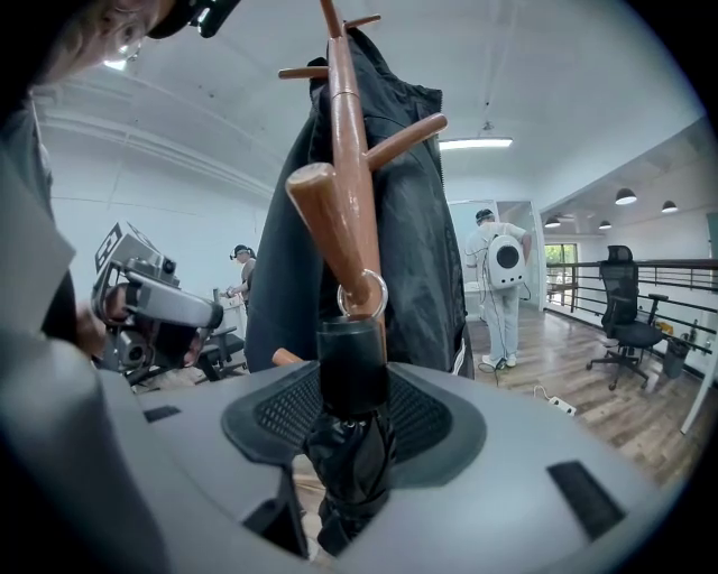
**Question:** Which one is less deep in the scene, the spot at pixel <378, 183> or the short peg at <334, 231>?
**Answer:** The short peg at <334, 231>.

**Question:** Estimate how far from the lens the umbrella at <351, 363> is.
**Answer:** 89mm.

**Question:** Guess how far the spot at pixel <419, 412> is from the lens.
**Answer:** 65mm.

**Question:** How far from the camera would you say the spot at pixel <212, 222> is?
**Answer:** 2112mm.

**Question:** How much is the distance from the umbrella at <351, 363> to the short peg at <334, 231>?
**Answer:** 70mm.

